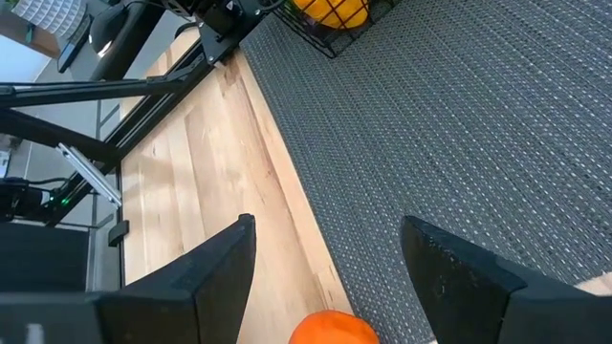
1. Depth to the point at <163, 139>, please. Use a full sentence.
The camera sees the point at <163, 139> at a depth of 566 millimetres.
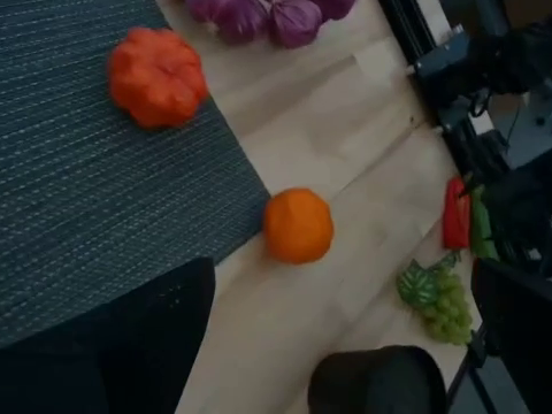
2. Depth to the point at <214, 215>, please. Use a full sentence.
The camera sees the point at <214, 215> at a depth of 364 millimetres.
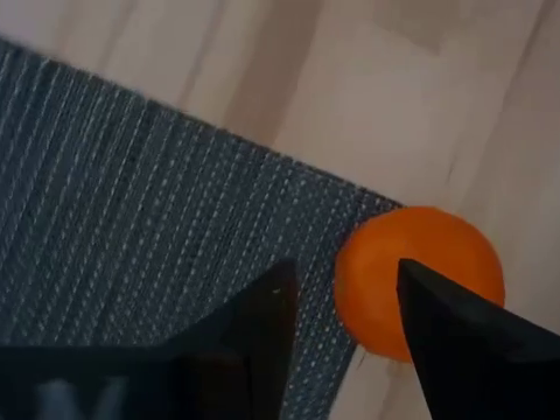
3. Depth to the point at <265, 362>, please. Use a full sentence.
The camera sees the point at <265, 362> at a depth of 66 millimetres.
